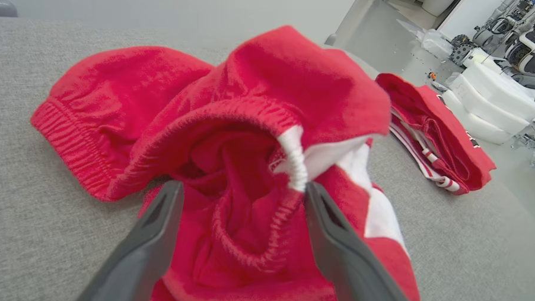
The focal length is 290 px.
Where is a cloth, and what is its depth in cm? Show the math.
Pixel: (455, 163)
Opposite edges: (381, 74), (476, 189)
Span in the image = √((476 − 381)² + (189 − 74)²) = 149 px
Physical span ≈ 16.3 cm
Distance = focal length × physical span / span in the image = 290 × 16.3 / 149 = 31.7 cm
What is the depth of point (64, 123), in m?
0.146
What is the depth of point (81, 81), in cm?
14.8
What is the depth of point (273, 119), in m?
0.103
